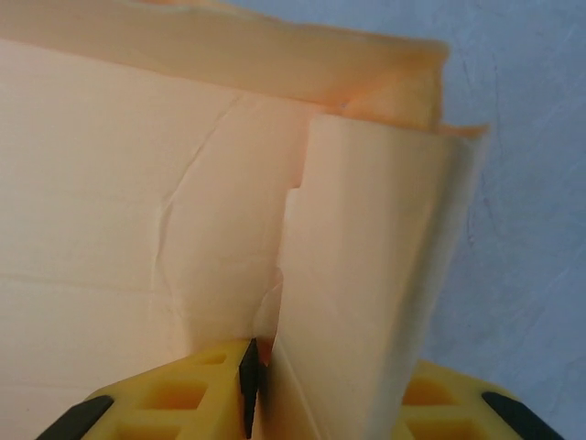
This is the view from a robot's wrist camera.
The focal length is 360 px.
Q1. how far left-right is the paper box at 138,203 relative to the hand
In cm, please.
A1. left by 3.4

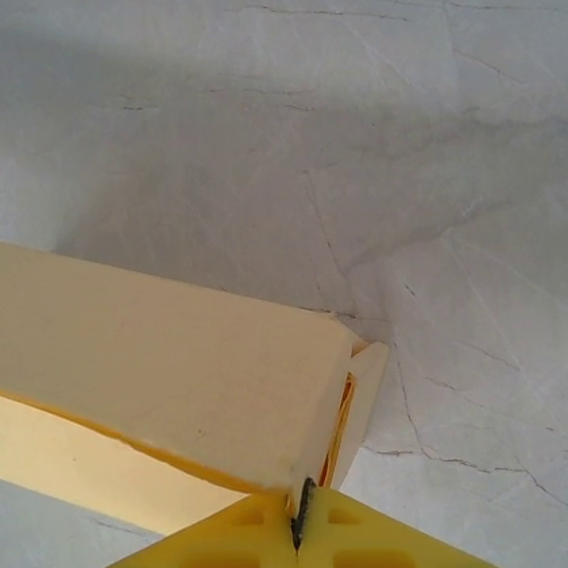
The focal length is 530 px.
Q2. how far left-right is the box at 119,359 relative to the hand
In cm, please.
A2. left by 3.6

